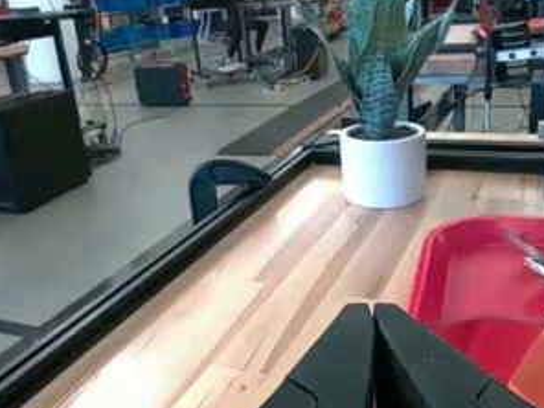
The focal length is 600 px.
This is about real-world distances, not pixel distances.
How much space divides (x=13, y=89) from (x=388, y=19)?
12.712 feet

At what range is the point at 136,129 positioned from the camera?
522.7 centimetres

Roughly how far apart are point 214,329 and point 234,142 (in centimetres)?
418.1

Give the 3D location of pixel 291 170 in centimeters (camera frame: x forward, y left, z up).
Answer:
(77.2, -2.7, 4.3)

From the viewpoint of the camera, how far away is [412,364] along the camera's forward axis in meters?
0.077

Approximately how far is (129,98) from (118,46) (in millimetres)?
597

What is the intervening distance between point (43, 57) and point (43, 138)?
1256mm

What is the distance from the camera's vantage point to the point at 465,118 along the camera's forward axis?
2.387 m

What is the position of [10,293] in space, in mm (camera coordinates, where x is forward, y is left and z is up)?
(2671, 1132, -390)

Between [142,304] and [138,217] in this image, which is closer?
[142,304]

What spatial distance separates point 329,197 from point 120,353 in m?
0.334

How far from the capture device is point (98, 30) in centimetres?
534.6

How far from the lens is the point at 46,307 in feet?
8.224

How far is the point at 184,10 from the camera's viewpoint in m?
5.847

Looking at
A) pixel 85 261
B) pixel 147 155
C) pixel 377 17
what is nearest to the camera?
pixel 377 17

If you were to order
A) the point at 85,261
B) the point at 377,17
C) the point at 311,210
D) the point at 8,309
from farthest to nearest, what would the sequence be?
the point at 85,261, the point at 8,309, the point at 311,210, the point at 377,17

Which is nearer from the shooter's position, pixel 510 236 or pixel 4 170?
pixel 510 236

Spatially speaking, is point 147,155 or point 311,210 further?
point 147,155

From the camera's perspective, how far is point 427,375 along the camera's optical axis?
0.074 m

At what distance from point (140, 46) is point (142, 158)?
178.1 centimetres

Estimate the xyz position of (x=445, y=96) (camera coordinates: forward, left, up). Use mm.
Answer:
(2402, -712, 439)

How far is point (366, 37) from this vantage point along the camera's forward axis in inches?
24.17

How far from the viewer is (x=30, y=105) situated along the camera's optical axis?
11.823 ft
